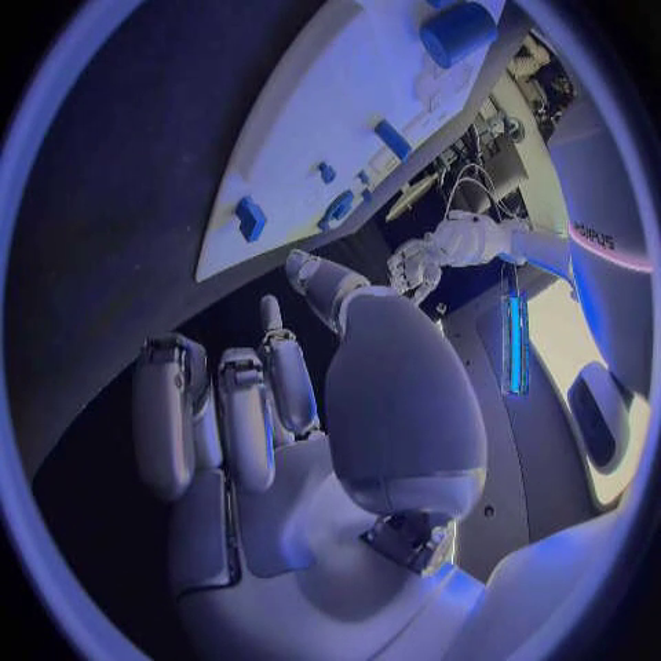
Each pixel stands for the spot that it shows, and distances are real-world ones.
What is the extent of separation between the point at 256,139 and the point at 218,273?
0.508 ft

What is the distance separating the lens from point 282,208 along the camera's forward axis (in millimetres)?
189

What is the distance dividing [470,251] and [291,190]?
439 mm

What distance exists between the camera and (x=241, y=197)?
124mm

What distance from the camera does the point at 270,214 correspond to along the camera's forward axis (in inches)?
7.04

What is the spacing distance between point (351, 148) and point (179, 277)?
7.89 inches

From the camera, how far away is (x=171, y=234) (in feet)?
0.33

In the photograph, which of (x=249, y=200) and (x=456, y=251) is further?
(x=456, y=251)

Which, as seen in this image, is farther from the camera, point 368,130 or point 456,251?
point 456,251

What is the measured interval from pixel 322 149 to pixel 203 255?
0.13m

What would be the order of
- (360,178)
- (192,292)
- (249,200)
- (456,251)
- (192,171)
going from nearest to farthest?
(192,171) → (249,200) → (192,292) → (360,178) → (456,251)

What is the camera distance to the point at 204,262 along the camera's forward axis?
155 mm

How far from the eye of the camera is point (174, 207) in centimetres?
8.6

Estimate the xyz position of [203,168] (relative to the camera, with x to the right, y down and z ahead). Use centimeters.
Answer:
(-7.6, -8.0, 8.3)

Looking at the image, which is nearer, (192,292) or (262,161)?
(262,161)

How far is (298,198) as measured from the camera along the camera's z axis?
0.19 m

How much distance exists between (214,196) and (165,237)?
43 mm

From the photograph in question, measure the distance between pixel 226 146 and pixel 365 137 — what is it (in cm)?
13.6

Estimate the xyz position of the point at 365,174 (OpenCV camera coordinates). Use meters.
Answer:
(0.063, -0.197, 0.249)

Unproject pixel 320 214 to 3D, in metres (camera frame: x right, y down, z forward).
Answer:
(-0.009, -0.158, 0.291)

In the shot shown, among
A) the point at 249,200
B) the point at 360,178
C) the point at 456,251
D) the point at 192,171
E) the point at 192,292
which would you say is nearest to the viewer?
the point at 192,171

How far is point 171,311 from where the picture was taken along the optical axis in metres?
0.17

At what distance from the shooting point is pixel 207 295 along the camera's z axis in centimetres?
22.5
